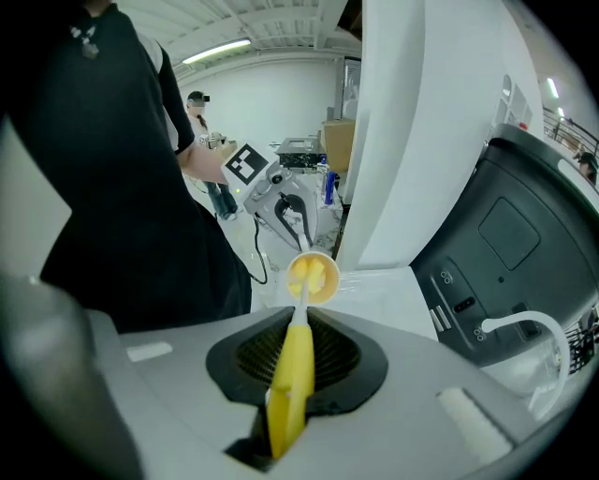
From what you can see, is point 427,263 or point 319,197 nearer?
point 427,263

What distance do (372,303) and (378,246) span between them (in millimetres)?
182

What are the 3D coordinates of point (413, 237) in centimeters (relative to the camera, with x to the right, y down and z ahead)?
(34.7, -0.1, 37.3)

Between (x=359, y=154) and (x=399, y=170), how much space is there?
1.023 meters

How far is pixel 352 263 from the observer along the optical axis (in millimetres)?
521

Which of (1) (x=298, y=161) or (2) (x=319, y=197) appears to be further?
(1) (x=298, y=161)

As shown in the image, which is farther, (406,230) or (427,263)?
(427,263)

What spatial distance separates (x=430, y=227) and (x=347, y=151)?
1125 mm

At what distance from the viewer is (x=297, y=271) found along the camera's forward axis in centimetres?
21.2

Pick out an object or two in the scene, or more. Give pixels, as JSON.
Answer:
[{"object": "dark grey machine", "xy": [524, 239]}]

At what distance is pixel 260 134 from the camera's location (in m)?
2.967

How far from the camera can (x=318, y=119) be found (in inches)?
106.42

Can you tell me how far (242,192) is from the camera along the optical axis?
0.668 feet

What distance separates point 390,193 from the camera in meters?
0.273

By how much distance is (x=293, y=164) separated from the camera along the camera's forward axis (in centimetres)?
131.9

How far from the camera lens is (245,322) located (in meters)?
0.074

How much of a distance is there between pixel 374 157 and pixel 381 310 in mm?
445

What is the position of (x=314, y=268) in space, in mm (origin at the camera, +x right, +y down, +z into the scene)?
(19, 44, 201)
